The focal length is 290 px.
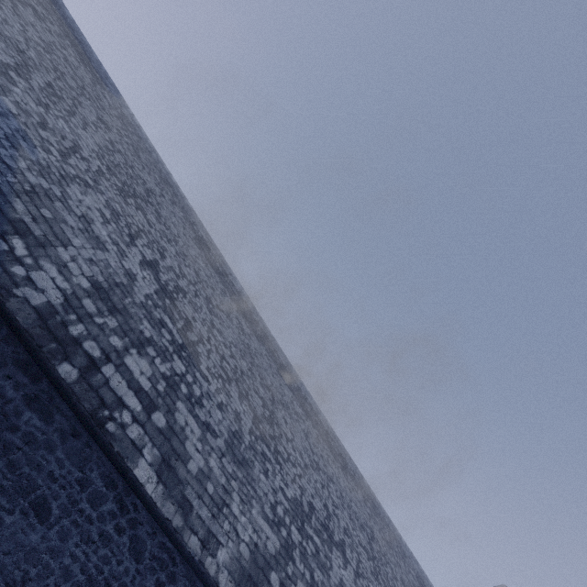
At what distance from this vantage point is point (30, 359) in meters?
4.76

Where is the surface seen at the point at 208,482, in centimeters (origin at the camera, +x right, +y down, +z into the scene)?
(-181, 405, 627)

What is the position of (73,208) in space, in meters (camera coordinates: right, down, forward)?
(-5.11, -1.97, 6.82)

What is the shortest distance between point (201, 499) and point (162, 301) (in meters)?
4.80

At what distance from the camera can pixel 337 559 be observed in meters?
9.08

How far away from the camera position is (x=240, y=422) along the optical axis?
8484 millimetres

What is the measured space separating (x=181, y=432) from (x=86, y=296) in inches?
135

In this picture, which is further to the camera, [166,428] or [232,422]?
[232,422]

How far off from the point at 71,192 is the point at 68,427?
537cm

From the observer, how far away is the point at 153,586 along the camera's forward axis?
498cm

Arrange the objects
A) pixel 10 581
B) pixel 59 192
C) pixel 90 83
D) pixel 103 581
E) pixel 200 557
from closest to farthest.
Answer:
pixel 10 581
pixel 103 581
pixel 200 557
pixel 59 192
pixel 90 83

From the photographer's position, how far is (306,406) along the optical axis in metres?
13.7

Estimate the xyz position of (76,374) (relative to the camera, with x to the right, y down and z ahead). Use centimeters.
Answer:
(-367, 137, 496)

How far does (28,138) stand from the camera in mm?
6711

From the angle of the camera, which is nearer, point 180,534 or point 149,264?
point 180,534

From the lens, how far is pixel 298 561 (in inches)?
294

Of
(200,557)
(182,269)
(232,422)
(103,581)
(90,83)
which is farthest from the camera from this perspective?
(90,83)

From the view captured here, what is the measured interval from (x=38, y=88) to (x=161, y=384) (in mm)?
8623

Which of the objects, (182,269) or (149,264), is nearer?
(149,264)

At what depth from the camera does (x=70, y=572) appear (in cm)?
452

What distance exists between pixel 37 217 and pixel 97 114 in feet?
21.3

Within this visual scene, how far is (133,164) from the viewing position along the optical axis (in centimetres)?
1058

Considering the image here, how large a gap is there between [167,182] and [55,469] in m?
11.0
